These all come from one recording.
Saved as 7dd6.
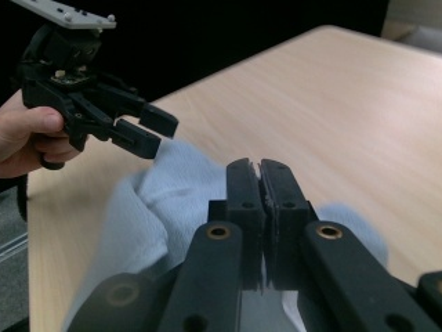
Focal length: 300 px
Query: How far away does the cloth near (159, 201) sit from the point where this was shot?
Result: 30.3 centimetres
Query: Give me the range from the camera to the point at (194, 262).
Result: 5.9 centimetres
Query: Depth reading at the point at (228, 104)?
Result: 43.5 centimetres
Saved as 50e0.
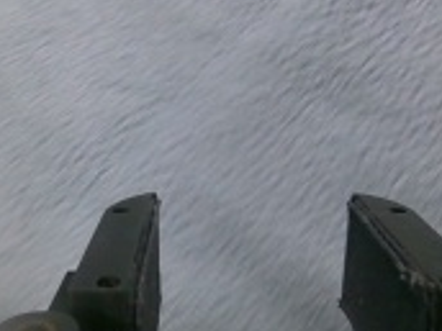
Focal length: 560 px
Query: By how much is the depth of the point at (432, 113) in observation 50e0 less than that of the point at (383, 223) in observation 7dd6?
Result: 7.4 centimetres
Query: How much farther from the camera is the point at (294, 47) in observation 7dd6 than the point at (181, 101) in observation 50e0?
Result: 32.6 centimetres
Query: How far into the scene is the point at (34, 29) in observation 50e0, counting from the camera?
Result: 21.3 centimetres
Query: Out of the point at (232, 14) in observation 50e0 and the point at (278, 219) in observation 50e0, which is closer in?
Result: The point at (278, 219) in observation 50e0
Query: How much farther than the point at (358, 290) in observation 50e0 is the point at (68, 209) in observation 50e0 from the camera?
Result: 7.0 centimetres
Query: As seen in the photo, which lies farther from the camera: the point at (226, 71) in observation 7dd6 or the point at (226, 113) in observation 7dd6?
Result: The point at (226, 71) in observation 7dd6
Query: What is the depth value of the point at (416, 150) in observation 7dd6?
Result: 29.3 centimetres
